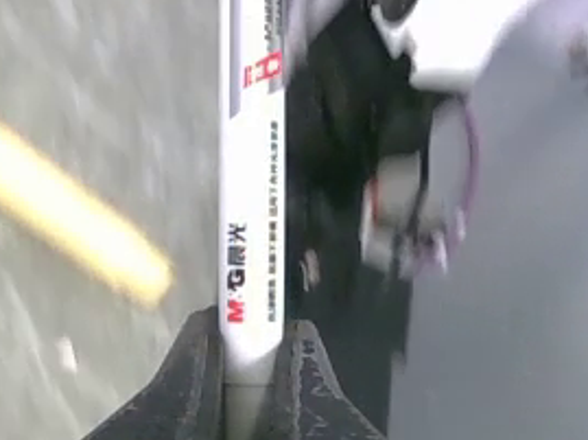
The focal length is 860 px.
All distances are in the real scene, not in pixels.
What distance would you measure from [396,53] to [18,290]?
237mm

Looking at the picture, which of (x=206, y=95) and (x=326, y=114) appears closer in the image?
(x=326, y=114)

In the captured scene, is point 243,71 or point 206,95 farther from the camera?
point 206,95

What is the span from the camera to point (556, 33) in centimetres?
81.1

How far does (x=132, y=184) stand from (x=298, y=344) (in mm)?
416

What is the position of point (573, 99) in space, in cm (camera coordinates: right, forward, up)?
(25.4, 77.8, 10.9)

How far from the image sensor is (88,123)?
53.6 centimetres

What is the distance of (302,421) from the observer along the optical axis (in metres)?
0.095

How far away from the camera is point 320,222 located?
55.5 cm

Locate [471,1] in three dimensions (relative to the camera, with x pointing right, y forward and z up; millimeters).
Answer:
(88, 428, 109)

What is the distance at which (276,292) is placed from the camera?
0.131 m

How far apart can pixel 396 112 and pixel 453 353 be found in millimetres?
181

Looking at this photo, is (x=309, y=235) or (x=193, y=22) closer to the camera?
(x=309, y=235)

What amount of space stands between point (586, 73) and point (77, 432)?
1.933ft

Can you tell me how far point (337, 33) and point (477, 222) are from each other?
0.221m

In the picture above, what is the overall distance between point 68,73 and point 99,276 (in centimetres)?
15.0

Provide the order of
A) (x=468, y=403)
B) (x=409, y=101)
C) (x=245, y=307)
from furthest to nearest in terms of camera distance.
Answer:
(x=468, y=403), (x=409, y=101), (x=245, y=307)

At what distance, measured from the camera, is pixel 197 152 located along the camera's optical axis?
56.2 centimetres

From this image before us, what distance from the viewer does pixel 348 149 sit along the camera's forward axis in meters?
0.507

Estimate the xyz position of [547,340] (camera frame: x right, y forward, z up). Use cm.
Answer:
(18.0, 60.5, -8.6)

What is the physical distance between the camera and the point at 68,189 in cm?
46.8

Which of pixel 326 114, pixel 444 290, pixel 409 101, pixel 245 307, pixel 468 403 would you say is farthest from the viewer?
pixel 444 290

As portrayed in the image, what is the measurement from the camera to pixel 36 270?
18.47 inches
